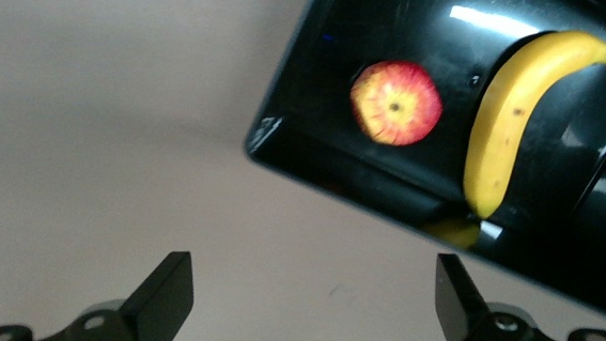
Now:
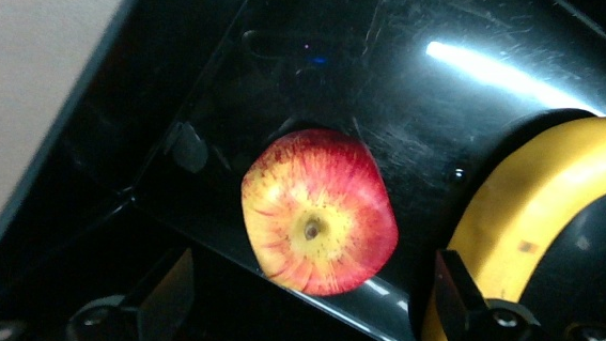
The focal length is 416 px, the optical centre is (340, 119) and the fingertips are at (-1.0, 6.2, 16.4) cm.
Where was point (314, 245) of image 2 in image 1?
[397, 115]
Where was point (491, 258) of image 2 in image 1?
[497, 121]
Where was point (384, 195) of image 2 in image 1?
[431, 84]
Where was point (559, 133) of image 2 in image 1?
[531, 45]
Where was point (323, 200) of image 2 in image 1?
[399, 90]
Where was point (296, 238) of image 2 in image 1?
[388, 111]
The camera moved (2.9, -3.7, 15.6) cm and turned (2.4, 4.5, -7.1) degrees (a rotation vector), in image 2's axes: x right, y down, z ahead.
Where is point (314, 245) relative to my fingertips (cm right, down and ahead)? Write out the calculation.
In image 1: (397, 115)
Lens distortion: small
Corrected for the turn = (397, 115) rotated by (-2.4, -4.5, 7.1) degrees = (363, 137)
Parallax in y = 137 - 245 = -108 px
Pixels from centre = 137 - 119 = 18 px
Depth = (focal length * move down - pixels from centre * move ahead) / parallax = (416 * (-3.7) - 18 * 15.6) / (-108) = (-1539.2 - 280.8) / (-108) = -1820 / (-108) = 16.9 cm
Right of the camera = (x - centre x) * depth / focal length = (314 - 340) * 16.9 / 416 = -1.1 cm
Down from the camera = (y - centre y) * depth / focal length = (245 - 119) * 16.9 / 416 = 5.1 cm
From the fingertips = (right, down, depth) - fingertips = (-1.1, 5.1, 16.9) - (-1.0, 6.2, 16.4) = (-0.1, -1.1, 0.5) cm
Would the fingertips close on that exact spot? maybe
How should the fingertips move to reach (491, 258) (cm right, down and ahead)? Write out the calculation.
In image 1: (497, 121)
Lens distortion: small
Corrected for the turn = (497, 121) rotated by (-2.4, -4.5, 7.1) degrees = (459, 155)
Parallax in y = 155 - 258 = -103 px
Pixels from centre = 155 - 119 = 36 px
Depth = (focal length * move down - pixels from centre * move ahead) / parallax = (416 * (-3.7) - 36 * 15.6) / (-103) = (-1539.2 - 561.6) / (-103) = -2100.8 / (-103) = 20.4 cm
Right of the camera = (x - centre x) * depth / focal length = (491 - 340) * 20.4 / 416 = 7.4 cm
Down from the camera = (y - centre y) * depth / focal length = (258 - 119) * 20.4 / 416 = 6.8 cm
From the fingertips = (right, down, depth) - fingertips = (7.4, 6.8, 20.4) - (-1.0, 6.2, 16.4) = (8.4, 0.6, 4.0) cm
Would the fingertips close on that exact spot? no
